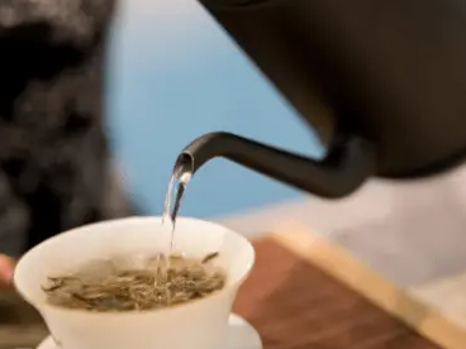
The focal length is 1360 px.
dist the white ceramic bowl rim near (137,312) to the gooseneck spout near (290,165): 11.6 cm
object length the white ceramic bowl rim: 9.7 cm
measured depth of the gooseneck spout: 62.4 cm
